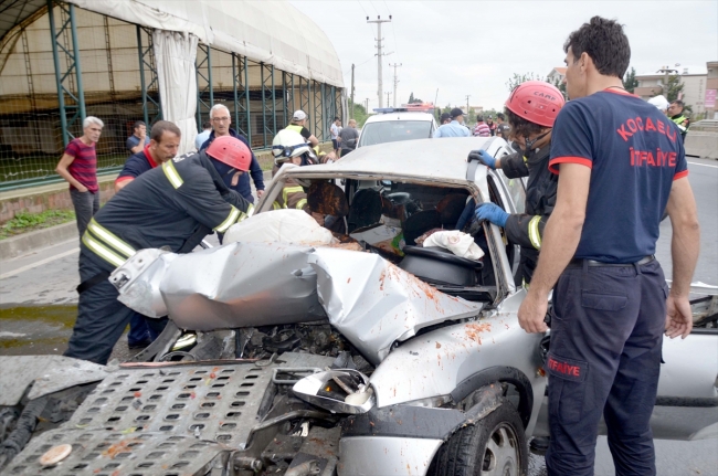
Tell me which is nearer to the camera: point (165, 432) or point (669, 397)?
point (165, 432)

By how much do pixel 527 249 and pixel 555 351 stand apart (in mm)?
724

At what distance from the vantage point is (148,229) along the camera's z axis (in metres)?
3.33

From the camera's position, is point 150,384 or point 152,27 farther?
point 152,27

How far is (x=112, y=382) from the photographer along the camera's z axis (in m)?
2.10

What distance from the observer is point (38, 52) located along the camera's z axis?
630 inches

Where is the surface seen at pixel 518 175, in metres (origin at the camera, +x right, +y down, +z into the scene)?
(0.94, -0.37, 3.19)

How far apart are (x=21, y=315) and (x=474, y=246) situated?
14.5 ft

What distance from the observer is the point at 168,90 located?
11.5 metres

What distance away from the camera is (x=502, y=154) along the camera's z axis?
355cm

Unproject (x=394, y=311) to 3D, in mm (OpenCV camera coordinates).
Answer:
(134, 275, 2008)

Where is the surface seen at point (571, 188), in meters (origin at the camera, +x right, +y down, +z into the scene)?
(0.76, -0.18, 1.92)

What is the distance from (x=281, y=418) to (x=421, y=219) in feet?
6.58

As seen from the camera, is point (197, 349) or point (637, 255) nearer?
point (637, 255)

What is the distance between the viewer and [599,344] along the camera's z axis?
1.98 m

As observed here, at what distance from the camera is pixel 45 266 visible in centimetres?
668

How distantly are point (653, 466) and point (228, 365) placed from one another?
1820mm

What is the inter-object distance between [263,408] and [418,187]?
8.88ft

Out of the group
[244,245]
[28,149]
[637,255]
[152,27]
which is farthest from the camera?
[28,149]

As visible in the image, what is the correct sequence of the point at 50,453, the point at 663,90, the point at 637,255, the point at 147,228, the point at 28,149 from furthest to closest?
the point at 663,90 → the point at 28,149 → the point at 147,228 → the point at 637,255 → the point at 50,453

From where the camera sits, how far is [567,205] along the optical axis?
1913 millimetres

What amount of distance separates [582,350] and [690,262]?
67 cm

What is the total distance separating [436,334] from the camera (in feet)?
7.20
